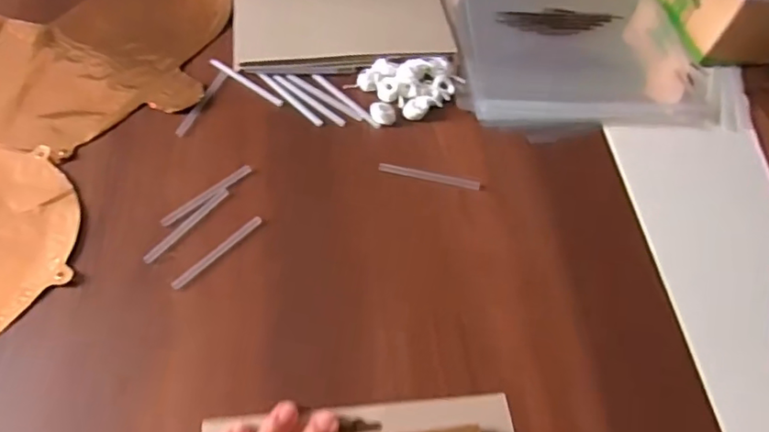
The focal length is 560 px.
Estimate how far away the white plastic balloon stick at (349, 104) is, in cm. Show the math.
Edge pixels: (314, 74), (378, 127)
Physical size ≈ 7.3 cm
Size in the image = √((378 - 314)² + (127 - 74)²) = 83 px
Depth = focal length · physical size / size in the image = 560 · 7.3 / 83 = 49.3 cm
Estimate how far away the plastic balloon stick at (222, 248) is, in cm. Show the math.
Edge pixels: (173, 288), (261, 218)
Physical size ≈ 8.2 cm
Size in the image = √((261 - 173)² + (288 - 218)²) = 112 px
Depth = focal length · physical size / size in the image = 560 · 8.2 / 112 = 41.0 cm
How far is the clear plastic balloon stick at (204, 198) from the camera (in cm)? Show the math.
Edge pixels: (162, 225), (250, 166)
Physical size ≈ 8.2 cm
Size in the image = √((250 - 162)² + (225 - 166)²) = 106 px
Depth = focal length · physical size / size in the image = 560 · 8.2 / 106 = 43.3 cm
